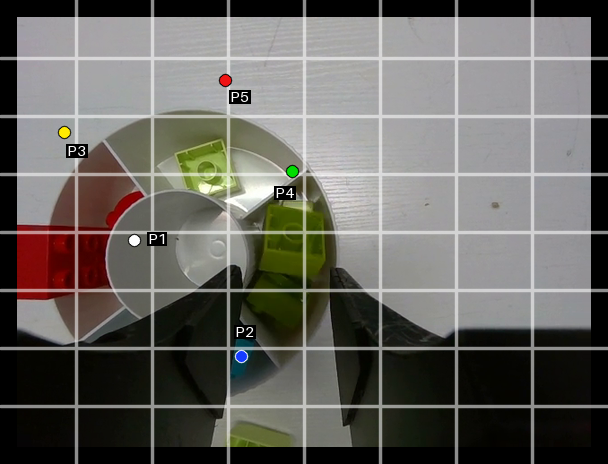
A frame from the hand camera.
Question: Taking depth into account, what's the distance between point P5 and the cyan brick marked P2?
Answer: around 20.2 centimeters

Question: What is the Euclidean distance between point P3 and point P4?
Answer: around 19.4 centimeters

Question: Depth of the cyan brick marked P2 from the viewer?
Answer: around 18.2 centimeters

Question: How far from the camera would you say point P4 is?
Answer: around 19.3 centimeters

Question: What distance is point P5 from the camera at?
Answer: around 26.8 centimeters

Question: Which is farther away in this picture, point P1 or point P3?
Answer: point P3

